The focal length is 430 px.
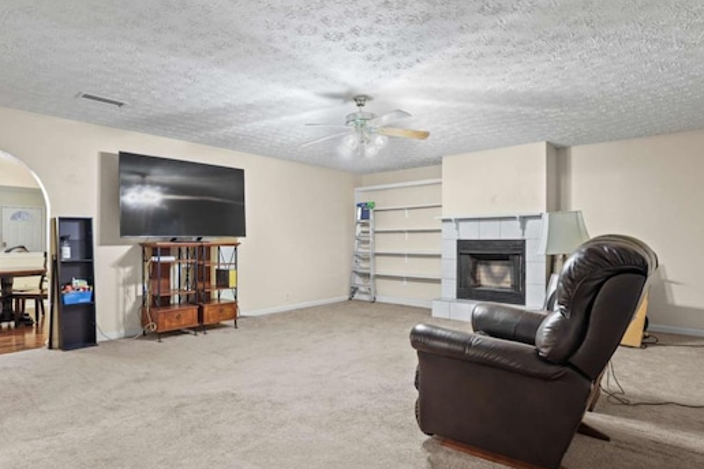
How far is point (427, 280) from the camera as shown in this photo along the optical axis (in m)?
7.46

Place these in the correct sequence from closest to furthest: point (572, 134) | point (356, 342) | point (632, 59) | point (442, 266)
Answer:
point (632, 59)
point (356, 342)
point (572, 134)
point (442, 266)

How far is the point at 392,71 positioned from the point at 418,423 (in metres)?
2.54

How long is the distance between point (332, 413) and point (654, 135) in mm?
5463

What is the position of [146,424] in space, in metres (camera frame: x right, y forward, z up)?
(-1.25, 2.48, -1.16)

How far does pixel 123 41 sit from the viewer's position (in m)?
2.77

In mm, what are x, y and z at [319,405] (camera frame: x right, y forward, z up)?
(-226, 2865, -1163)

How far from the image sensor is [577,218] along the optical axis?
449 cm

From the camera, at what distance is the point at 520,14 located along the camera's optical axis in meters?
2.63

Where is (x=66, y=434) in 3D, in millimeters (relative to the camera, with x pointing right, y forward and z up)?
(-1660, 2324, -1160)

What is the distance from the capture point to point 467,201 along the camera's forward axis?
660 cm

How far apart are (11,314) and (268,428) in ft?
16.4

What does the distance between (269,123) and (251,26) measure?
215 centimetres

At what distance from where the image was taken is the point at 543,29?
2.83 metres

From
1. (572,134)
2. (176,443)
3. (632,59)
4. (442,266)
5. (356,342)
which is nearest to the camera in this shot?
(176,443)

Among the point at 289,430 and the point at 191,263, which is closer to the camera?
the point at 289,430

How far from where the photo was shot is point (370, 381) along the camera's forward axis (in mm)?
3406

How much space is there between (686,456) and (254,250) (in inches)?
207

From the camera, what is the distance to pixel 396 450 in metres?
2.27

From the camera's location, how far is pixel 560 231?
14.8ft

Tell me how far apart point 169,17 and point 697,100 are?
15.5 ft

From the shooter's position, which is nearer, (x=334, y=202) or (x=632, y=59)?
(x=632, y=59)
